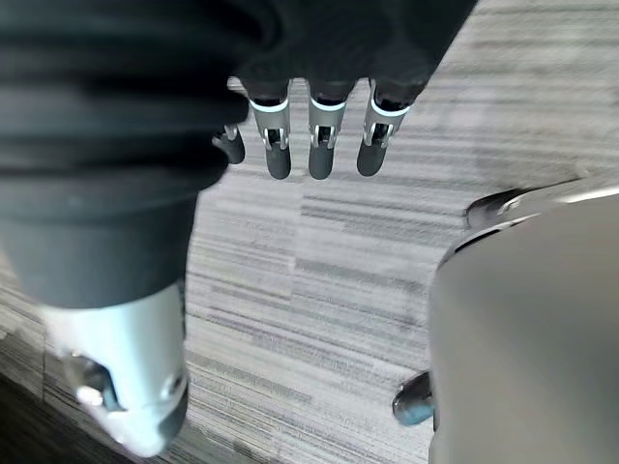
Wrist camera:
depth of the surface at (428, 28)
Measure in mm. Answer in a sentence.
Relative to the camera, the surface at (428, 28) sits at a depth of 66 mm.
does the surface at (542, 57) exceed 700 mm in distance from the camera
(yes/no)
No.
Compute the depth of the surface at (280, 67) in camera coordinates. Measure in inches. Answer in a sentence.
The camera is separated from the surface at (280, 67) by 2.8 in.
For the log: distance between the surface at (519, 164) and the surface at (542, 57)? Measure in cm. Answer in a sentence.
The surface at (519, 164) and the surface at (542, 57) sit about 17.8 cm from each other.
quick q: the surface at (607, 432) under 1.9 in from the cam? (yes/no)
No.
